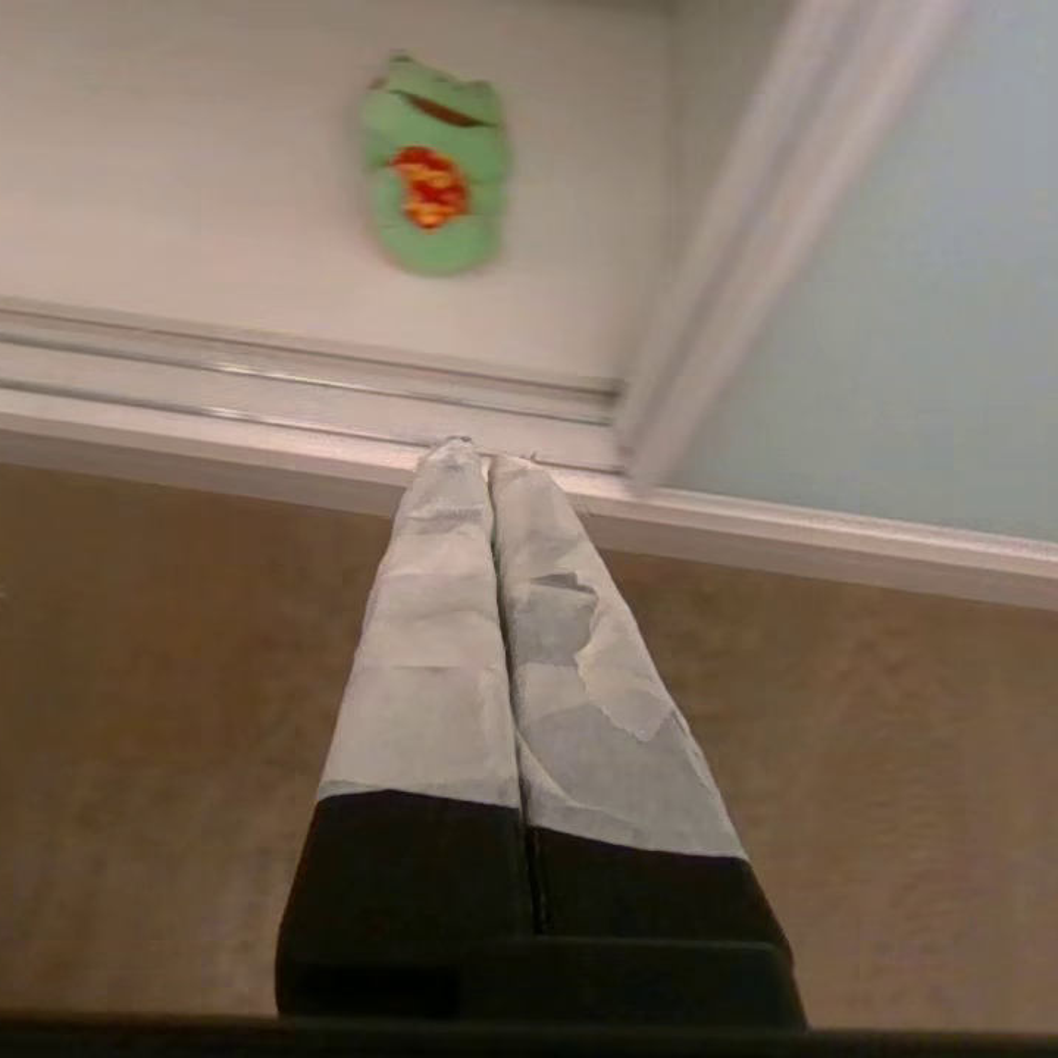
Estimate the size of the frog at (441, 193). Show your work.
Physical size ≈ 16.6 cm
Edges: (427, 66), (450, 274)
Apparent size = √((450 - 427)² + (274 - 66)²) = 209 px
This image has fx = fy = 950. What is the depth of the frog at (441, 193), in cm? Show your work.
Distance = focal length × physical size / apparent size = 950 × 16.6 / 209 = 75.5 cm
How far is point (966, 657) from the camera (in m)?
0.736
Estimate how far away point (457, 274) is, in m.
0.756
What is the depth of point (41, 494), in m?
0.755
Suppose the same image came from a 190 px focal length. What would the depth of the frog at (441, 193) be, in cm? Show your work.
Distance = focal length × physical size / apparent size = 190 × 16.6 / 209 = 15.1 cm
